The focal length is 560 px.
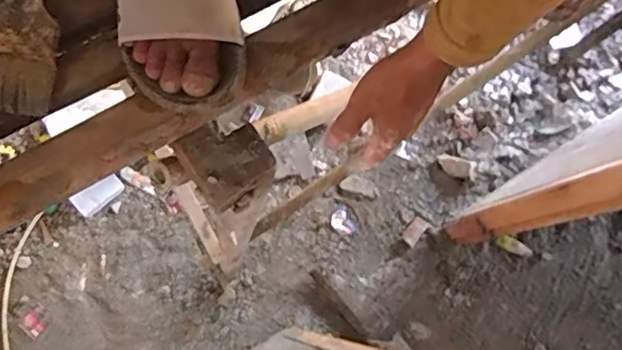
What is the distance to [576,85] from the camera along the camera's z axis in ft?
8.592

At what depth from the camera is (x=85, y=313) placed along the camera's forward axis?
200.2 centimetres

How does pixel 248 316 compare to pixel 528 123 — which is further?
pixel 528 123

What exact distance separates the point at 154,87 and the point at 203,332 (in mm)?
1784

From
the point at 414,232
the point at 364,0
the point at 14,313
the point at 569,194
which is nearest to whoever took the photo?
the point at 364,0

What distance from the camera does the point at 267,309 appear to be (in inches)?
84.76

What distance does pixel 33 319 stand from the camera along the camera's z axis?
1.943 meters

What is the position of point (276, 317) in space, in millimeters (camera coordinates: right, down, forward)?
(-138, 541, 2138)

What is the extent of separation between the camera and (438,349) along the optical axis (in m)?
2.172

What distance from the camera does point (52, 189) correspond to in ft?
1.493

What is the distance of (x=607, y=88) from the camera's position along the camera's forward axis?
8.609 feet

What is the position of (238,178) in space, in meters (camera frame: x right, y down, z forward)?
(-0.072, 0.004, 0.540)

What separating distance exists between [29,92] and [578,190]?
146.3 cm

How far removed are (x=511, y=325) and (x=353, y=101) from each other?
2.073 m

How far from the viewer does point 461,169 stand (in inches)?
94.59

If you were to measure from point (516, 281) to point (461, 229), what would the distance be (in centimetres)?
29.8

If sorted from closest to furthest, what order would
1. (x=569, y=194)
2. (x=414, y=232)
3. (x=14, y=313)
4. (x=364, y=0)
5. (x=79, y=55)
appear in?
(x=79, y=55)
(x=364, y=0)
(x=569, y=194)
(x=14, y=313)
(x=414, y=232)

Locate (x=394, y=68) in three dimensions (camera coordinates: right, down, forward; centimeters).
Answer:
(6.5, -8.7, 46.9)

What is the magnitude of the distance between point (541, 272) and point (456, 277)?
0.365 metres

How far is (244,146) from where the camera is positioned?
547mm

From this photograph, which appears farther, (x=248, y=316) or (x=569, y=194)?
(x=248, y=316)

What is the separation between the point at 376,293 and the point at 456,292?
31.6 cm
